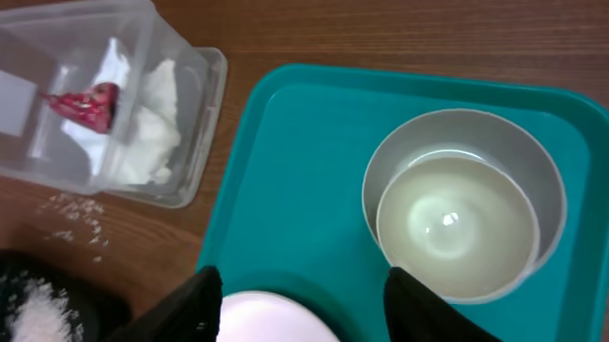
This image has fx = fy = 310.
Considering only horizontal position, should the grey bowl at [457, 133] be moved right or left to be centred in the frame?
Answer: Left.
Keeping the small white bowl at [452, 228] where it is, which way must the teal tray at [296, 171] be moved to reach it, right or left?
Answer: Right.
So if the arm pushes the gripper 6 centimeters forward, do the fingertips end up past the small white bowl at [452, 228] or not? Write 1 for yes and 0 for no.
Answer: 0
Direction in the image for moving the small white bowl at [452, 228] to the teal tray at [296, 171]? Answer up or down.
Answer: Up.
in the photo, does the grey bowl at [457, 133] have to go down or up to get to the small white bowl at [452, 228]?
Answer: Down.
